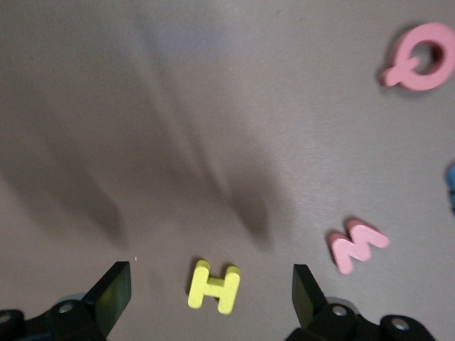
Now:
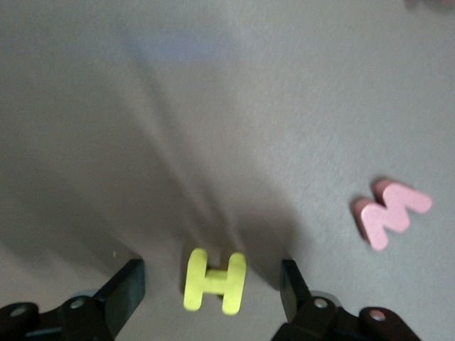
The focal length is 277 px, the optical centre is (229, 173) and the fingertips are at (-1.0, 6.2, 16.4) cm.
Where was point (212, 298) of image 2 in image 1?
[210, 299]
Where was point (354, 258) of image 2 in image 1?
[325, 278]
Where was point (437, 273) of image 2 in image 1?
[392, 295]
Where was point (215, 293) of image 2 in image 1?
[213, 296]
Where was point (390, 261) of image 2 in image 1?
[354, 283]
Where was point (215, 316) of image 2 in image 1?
[212, 314]
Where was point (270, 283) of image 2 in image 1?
[258, 292]
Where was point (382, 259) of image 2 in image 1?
[348, 281]
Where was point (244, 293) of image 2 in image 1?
[237, 298]
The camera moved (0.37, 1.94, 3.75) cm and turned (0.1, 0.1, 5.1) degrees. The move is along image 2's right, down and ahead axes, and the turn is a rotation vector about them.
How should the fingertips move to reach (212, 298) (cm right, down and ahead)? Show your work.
Same point in image 1: (210, 299)
Lens distortion: small
Corrected for the turn = (210, 299) rotated by (-0.1, -0.1, -5.1) degrees = (221, 301)
Disparity in x = 221 − 212 = 9 px, too small to triangulate
Estimated depth ≈ 14.9 cm
Right of the camera = (x − centre x) × depth ÷ focal length = (212 − 229) × 14.9 ÷ 277 = -0.9 cm
Down from the camera = (y − centre y) × depth ÷ focal length = (298 − 173) × 14.9 ÷ 277 = 6.7 cm
From the fingertips = (right, down, depth) − fingertips = (-0.9, 6.7, 14.9) − (-1.0, 6.2, 16.4) = (0.1, 0.5, -1.5) cm
Between the fingers? yes
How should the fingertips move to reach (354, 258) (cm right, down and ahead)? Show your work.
Same point in image 1: (325, 278)
Lens distortion: small
Corrected for the turn = (325, 278) rotated by (-0.1, -0.1, -5.1) degrees = (333, 270)
Disparity in x = 333 − 354 = -21 px
Pixels from centre = 333 − 229 = 104 px
Depth = (focal length × move right − pixels from centre × move ahead) ÷ disparity = (277 × 0.37 − 104 × 3.75) ÷ (-21) = (102.49 − 390) ÷ (-21) = -287.51 ÷ (-21) = 13.7 cm
Right of the camera = (x − centre x) × depth ÷ focal length = (354 − 229) × 13.7 ÷ 277 = 6.2 cm
Down from the camera = (y − centre y) × depth ÷ focal length = (258 − 173) × 13.7 ÷ 277 = 4.2 cm
From the fingertips = (right, down, depth) − fingertips = (6.2, 4.2, 13.7) − (-1.0, 6.2, 16.4) = (7.2, -2.0, -2.7) cm
Between the fingers? no
